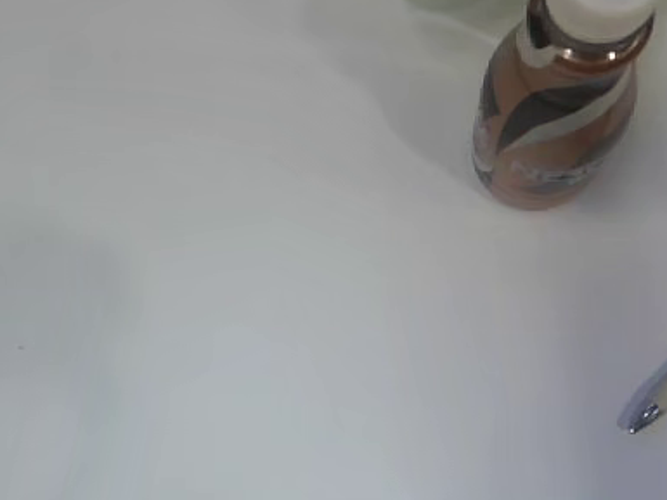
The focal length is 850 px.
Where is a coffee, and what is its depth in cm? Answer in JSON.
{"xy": [563, 83], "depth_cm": 26.8}
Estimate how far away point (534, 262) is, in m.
0.387
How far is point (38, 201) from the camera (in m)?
0.398
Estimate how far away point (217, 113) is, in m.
0.399
